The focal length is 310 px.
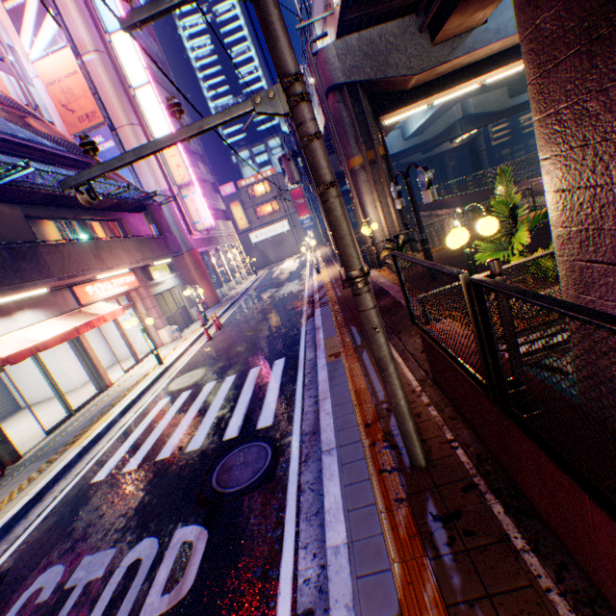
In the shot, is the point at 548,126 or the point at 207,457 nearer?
the point at 548,126

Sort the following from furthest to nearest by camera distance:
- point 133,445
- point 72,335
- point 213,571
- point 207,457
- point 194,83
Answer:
point 194,83 > point 72,335 > point 133,445 > point 207,457 > point 213,571

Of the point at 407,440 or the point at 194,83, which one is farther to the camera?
the point at 194,83

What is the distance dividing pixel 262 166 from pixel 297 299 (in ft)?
210

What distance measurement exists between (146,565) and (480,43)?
18.1 meters

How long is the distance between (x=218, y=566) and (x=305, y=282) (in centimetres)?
1739

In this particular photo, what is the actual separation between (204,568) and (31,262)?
9696 millimetres

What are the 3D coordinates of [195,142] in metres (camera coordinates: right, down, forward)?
(-12.18, -17.94, 33.47)

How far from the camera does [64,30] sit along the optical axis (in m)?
19.0

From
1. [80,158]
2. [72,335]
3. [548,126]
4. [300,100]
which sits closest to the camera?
[300,100]

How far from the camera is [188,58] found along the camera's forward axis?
2569 inches

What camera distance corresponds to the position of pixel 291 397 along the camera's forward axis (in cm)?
668

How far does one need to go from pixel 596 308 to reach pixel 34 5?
30.5m

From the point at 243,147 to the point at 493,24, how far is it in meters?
66.6

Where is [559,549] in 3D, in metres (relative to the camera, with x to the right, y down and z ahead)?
(1.97, 1.89, 2.42)

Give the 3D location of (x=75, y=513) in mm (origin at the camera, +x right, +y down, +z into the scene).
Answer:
(-4201, 3714, 5566)

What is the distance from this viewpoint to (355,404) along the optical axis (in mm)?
5223

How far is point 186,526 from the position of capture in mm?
4332

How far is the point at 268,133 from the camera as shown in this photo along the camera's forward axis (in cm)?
6881

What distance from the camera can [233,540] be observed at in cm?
385

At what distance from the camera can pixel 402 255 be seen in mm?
3918

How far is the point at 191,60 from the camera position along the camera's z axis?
65.4 meters
